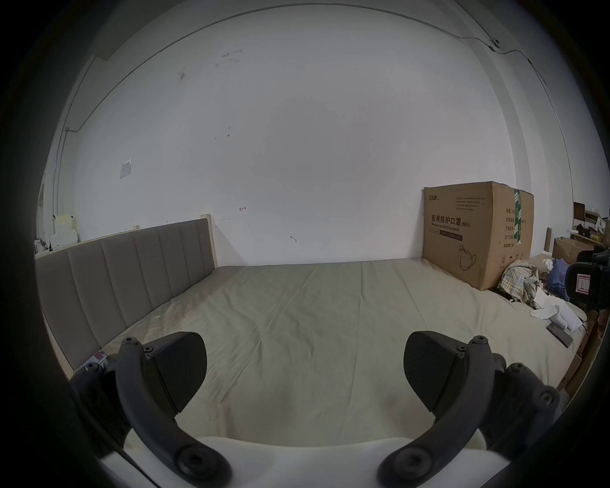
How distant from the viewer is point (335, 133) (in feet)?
3.274

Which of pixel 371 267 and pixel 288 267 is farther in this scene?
pixel 288 267

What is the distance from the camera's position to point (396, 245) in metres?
1.129

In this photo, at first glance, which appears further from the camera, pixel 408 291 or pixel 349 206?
pixel 349 206

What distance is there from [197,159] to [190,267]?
0.797 m

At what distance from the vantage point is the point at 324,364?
364mm

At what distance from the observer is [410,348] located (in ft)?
0.248

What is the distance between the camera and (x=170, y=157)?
1.085 m

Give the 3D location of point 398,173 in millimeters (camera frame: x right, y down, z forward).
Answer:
(611, -465, 1025)

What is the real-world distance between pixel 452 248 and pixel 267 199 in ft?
3.795

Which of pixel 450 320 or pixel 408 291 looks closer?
pixel 450 320

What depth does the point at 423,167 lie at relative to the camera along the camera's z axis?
39.07 inches

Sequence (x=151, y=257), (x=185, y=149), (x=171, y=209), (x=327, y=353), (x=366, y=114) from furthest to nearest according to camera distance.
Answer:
1. (x=171, y=209)
2. (x=185, y=149)
3. (x=366, y=114)
4. (x=151, y=257)
5. (x=327, y=353)

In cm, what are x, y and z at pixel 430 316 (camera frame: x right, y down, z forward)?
(41.5, 24.0, 47.7)

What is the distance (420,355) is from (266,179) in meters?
1.173

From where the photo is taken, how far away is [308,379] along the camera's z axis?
32.3 cm

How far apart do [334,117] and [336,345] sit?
1227 millimetres

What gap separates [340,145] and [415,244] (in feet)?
2.751

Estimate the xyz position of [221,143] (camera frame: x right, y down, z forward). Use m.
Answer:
(-0.586, -0.711, 1.051)

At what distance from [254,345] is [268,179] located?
3.160 ft

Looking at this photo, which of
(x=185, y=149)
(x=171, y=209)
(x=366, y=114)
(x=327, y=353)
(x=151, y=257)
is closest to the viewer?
(x=327, y=353)

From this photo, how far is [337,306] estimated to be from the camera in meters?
0.628

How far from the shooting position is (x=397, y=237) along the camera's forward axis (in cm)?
111.7
